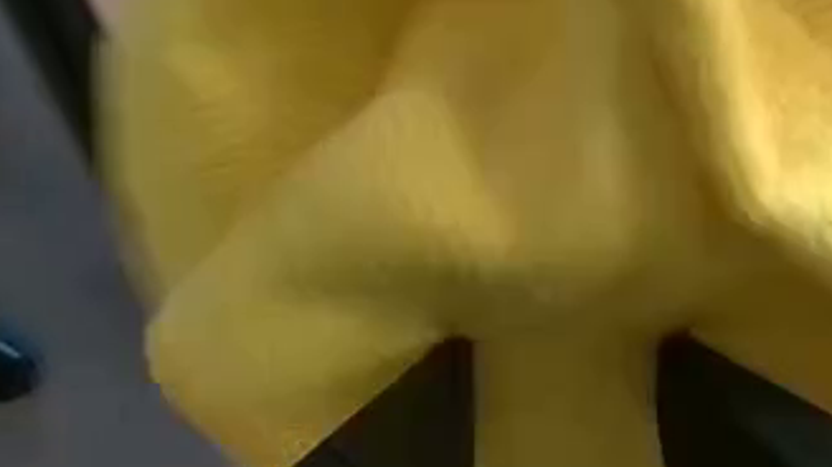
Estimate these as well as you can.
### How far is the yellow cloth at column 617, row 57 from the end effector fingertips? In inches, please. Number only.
1.7

